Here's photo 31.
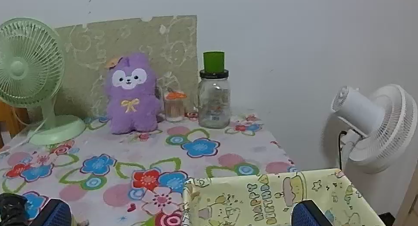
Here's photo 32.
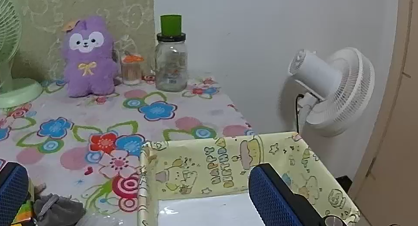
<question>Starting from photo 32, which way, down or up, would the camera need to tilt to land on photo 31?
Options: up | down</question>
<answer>up</answer>
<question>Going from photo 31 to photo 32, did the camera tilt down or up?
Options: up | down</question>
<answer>down</answer>
